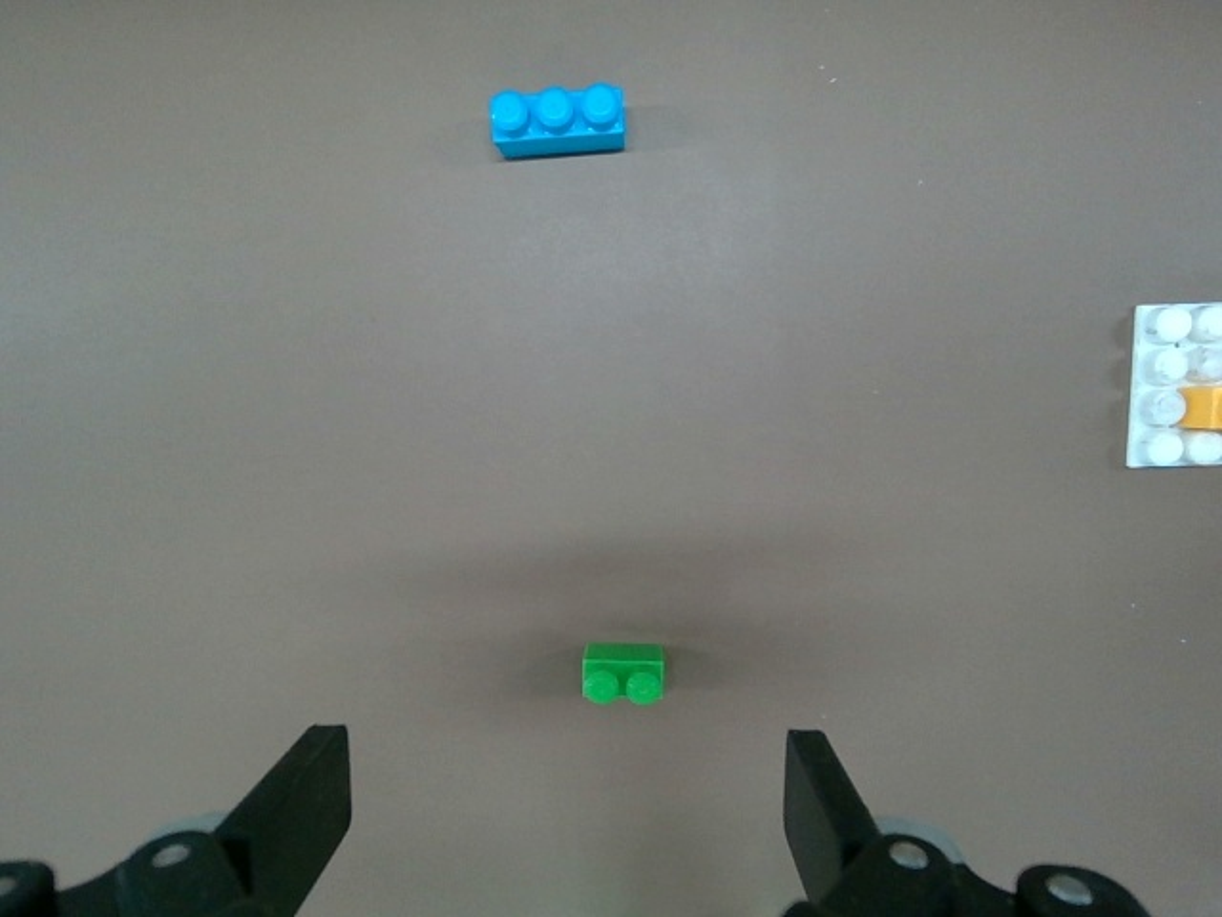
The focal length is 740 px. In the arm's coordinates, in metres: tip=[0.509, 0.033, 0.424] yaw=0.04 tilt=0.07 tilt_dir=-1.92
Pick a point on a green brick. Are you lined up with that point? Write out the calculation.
Green brick: pixel (617, 669)
Spot straight below the gripper: (619, 460)
Error right in the image ≈ -0.002 m
Error up in the image ≈ -0.155 m
Image right, in the arm's axes = (cos(yaw), sin(yaw)) = (cos(0.04), sin(0.04)) = (0.999, 0.040)
Image up, in the arm's axes = (-sin(yaw), cos(yaw)) = (-0.040, 0.999)
Move = error right × image right + error up × image up = -0.002 × (0.999, 0.040) + (-0.155) × (-0.040, 0.999) = (0.004, -0.155) m
Target = tip + move = (0.509, 0.033) + (0.004, -0.155) = (0.513, -0.122) m
Length of the move = √(0.004² + (-0.155)²) = 0.155 m
Lined up (within 0.02 m)? 0.155 ≥ 0.02, so no
